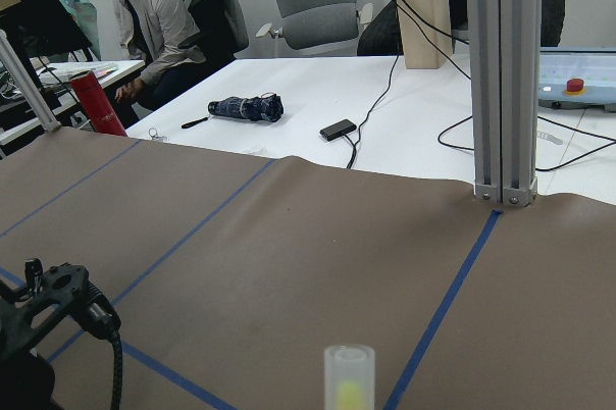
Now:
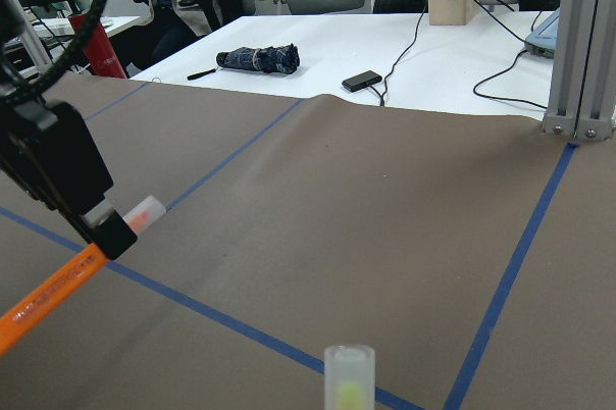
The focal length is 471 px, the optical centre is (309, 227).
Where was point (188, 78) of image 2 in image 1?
[182, 126]
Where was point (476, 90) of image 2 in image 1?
[440, 138]
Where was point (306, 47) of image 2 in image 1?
[291, 94]
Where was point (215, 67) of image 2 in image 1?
[207, 116]
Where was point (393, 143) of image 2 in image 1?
[345, 207]
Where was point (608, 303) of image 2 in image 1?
[502, 369]
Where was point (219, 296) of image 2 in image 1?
[182, 360]
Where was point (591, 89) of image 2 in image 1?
[508, 163]
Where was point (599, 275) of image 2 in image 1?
[499, 342]
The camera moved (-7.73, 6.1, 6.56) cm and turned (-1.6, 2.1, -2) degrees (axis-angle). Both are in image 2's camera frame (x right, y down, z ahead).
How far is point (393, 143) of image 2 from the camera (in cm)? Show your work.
Match in image 1: (345, 207)
Lens distortion: small
With the camera's turn undone = (345, 207) rotated by (1.6, -2.1, 2) degrees = (329, 195)
Parallax in x = 329 - 393 = -64 px
Pixels from centre = 329 - 309 = 20 px
Depth = (focal length * move right - pixels from centre * move ahead) / parallax = (471 * (-7.73) - 20 * 6.56) / (-64) = (-3640.83 - 131.2) / (-64) = -3772.03 / (-64) = 58.9 cm
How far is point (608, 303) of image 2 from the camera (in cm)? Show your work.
Match in image 1: (502, 369)
Lens distortion: small
With the camera's turn undone = (502, 369) rotated by (1.6, -2.1, 2) degrees = (476, 359)
Parallax in x = 476 - 608 = -132 px
Pixels from centre = 476 - 309 = 167 px
Depth = (focal length * move right - pixels from centre * move ahead) / parallax = (471 * (-7.73) - 167 * 6.56) / (-132) = (-3640.83 - 1095.52) / (-132) = -4736.35 / (-132) = 35.9 cm
